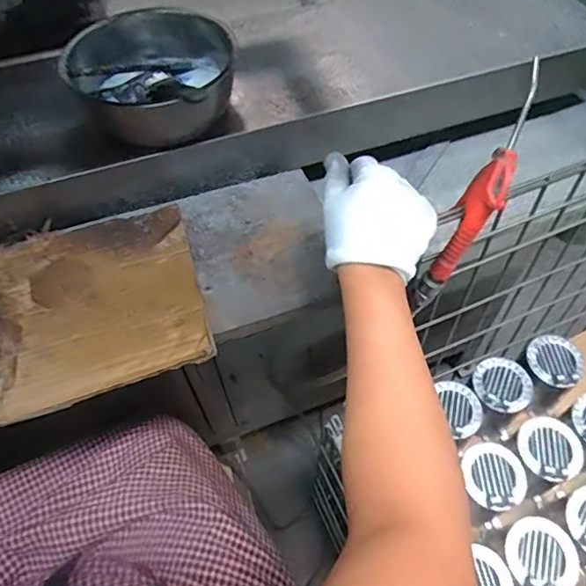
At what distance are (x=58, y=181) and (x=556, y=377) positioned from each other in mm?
720

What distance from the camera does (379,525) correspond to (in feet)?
1.004

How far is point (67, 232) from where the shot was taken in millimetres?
585

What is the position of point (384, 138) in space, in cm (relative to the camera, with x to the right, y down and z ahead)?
(12.3, -20.9, 67.9)

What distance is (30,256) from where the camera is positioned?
0.567 metres

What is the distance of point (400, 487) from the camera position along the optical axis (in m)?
0.314

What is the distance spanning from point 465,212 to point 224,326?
254 millimetres

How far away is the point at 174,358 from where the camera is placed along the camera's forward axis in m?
0.483

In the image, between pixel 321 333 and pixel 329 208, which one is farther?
pixel 321 333

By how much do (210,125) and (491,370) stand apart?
1.782 ft

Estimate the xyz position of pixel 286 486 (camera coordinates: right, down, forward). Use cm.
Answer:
(-1.4, 42.4, 114.4)

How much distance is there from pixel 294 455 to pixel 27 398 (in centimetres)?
81.3

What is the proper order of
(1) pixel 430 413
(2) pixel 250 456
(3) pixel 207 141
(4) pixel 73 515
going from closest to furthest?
(1) pixel 430 413
(4) pixel 73 515
(3) pixel 207 141
(2) pixel 250 456

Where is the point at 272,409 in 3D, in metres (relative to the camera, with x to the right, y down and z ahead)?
(-0.042, 0.242, 1.076)

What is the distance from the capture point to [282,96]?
2.056ft

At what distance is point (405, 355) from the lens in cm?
36.7

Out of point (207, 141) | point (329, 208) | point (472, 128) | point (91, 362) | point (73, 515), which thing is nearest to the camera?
point (329, 208)

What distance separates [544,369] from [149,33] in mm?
719

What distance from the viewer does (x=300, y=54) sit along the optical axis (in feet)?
2.213

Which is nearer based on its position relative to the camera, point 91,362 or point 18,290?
point 91,362

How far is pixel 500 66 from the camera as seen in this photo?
0.663 m

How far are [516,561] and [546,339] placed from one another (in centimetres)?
33.2

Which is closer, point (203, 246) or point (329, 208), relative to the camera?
point (329, 208)
